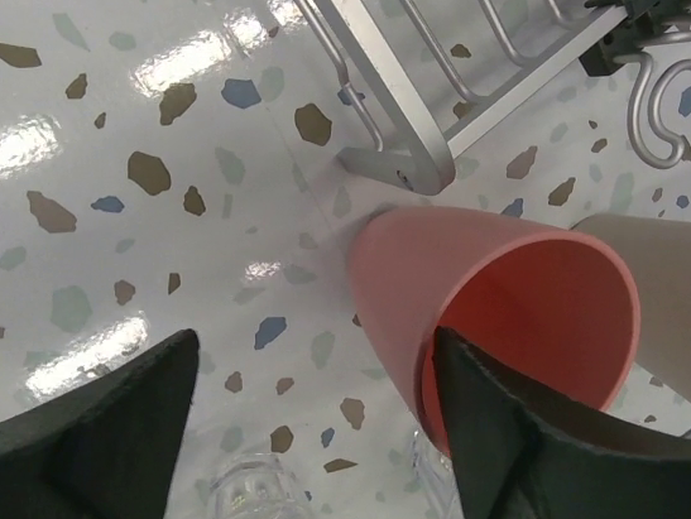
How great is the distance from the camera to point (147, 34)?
18.5 cm

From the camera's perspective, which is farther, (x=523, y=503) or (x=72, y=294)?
(x=72, y=294)

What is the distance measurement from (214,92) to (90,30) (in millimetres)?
48

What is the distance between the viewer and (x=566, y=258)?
0.16 meters

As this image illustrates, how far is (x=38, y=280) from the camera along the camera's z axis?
0.649 feet

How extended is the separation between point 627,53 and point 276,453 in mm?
236

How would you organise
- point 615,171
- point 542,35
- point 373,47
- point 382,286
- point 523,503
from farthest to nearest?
point 615,171 → point 542,35 → point 382,286 → point 373,47 → point 523,503

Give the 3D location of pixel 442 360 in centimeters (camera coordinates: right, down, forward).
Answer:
(2.7, 2.8, 13.5)

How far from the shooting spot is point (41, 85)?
0.588 feet

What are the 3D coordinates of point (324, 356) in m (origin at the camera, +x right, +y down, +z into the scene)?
(-0.011, 0.048, 0.245)

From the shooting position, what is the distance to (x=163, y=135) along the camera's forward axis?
0.644ft

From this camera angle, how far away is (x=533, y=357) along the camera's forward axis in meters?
0.19

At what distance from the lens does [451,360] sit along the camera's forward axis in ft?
0.41

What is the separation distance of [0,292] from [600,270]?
0.727 feet

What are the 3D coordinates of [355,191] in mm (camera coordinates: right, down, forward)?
(5, -31, 226)

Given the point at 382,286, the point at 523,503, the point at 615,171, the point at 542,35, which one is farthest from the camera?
the point at 615,171

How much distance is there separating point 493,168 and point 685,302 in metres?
0.10

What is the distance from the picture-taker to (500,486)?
0.298ft

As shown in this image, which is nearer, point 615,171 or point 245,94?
point 245,94

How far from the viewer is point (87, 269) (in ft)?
0.66

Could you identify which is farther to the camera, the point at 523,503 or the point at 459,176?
the point at 459,176

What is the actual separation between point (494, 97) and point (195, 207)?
12.6 centimetres
